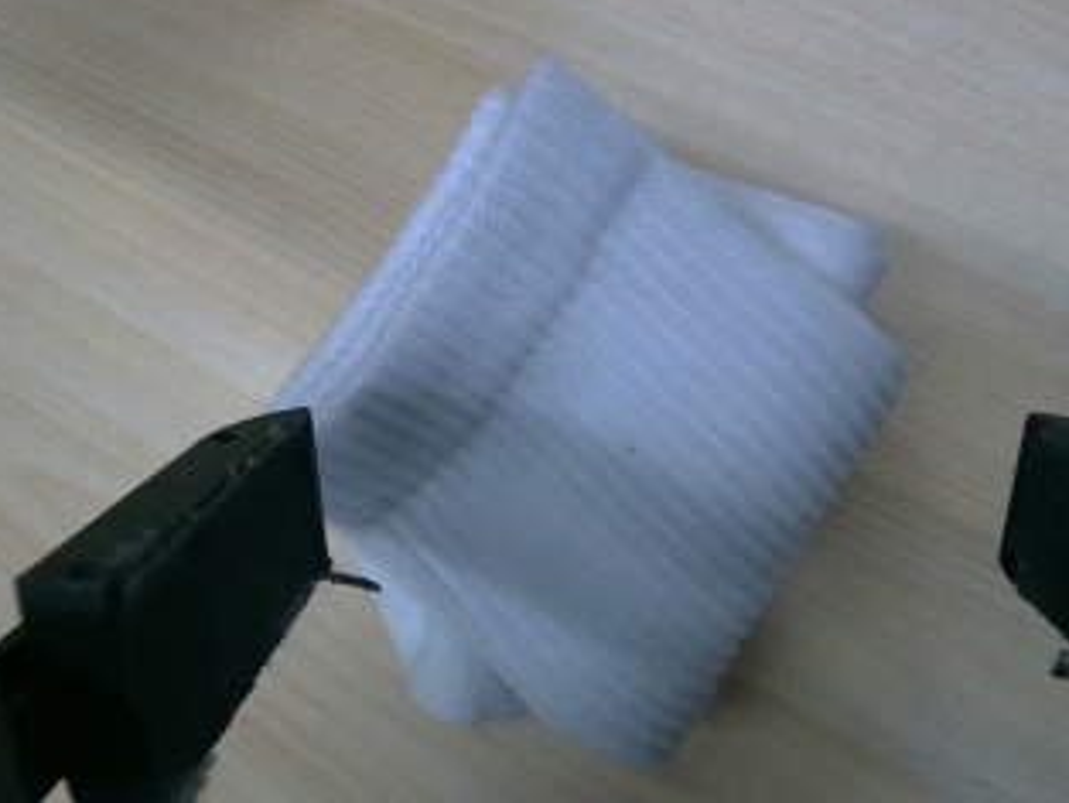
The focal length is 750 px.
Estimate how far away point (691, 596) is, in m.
0.107
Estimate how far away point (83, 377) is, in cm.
16.2
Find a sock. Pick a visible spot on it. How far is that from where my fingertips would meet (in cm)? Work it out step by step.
Where the fingertips would meet: pixel (651, 435), depth: about 11.2 cm
Sock: pixel (606, 459), depth: about 10.5 cm
Ahead = object depth - fingertip depth = 10.5 - 11.2 = -0.7 cm
Right of the fingertips: about -0.7 cm
Down from the fingertips: about 0.3 cm
Total distance = sqrt(ahead^2 + right^2 + down^2) = sqrt((-0.7)^2 + (-0.7)^2 + 0.3^2) = 1.0 cm
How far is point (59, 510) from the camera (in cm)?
16.3
